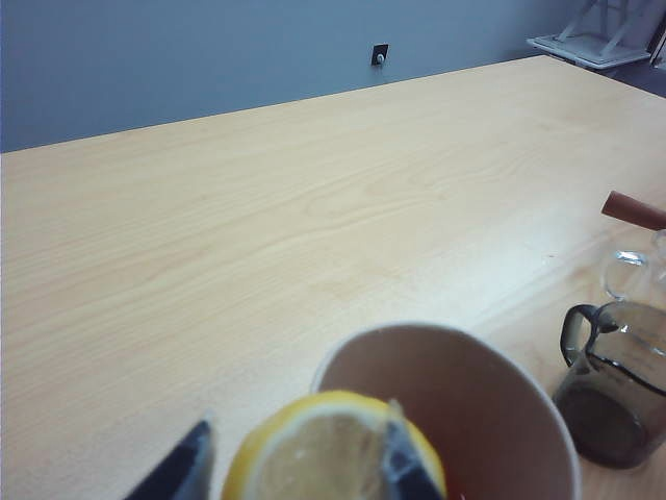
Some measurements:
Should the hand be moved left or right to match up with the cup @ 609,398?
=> right
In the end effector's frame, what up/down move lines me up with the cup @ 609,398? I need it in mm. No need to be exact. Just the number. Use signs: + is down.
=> 85
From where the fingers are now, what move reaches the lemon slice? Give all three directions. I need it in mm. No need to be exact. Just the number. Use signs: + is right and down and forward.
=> 4, 13, 8
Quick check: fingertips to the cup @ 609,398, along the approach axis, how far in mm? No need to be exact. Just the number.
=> 94
